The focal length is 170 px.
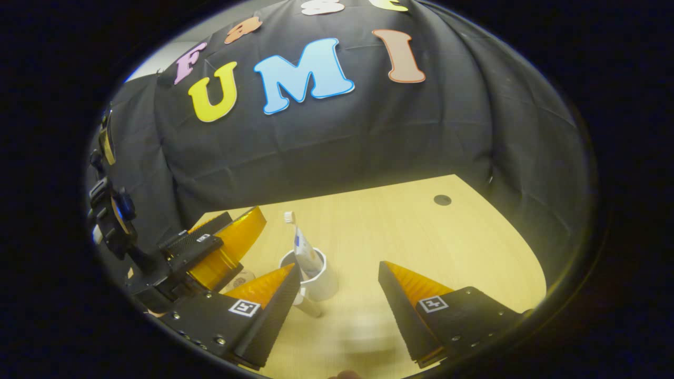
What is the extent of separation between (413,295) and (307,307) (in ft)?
0.555

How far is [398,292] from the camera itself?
0.292 ft

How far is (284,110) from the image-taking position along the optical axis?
0.550m

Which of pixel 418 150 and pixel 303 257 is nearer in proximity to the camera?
pixel 303 257

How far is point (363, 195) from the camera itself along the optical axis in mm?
552

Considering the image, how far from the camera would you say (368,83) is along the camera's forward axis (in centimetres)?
46.4

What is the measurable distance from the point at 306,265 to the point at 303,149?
0.532 m

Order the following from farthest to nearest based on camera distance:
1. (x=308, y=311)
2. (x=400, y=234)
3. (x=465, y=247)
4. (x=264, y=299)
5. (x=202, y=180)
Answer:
(x=202, y=180), (x=400, y=234), (x=465, y=247), (x=308, y=311), (x=264, y=299)

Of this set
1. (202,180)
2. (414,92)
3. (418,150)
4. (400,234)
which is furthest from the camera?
(202,180)

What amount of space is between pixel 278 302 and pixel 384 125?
628mm

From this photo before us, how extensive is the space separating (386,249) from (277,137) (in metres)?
0.594

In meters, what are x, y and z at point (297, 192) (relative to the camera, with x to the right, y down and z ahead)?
(-0.180, -0.006, 0.742)

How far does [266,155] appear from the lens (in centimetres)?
65.4

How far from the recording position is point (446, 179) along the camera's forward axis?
52.6cm

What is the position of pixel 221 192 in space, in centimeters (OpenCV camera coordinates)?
(-58.0, -1.0, 70.6)

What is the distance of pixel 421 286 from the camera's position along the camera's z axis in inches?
3.53

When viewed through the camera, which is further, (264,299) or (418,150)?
(418,150)

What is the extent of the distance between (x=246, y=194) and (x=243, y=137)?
308 mm

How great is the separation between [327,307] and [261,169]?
2.135 ft

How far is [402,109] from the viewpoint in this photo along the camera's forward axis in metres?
0.508

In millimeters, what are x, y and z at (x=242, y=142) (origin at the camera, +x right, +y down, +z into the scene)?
(-409, -253, 614)

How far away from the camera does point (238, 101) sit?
20.26 inches
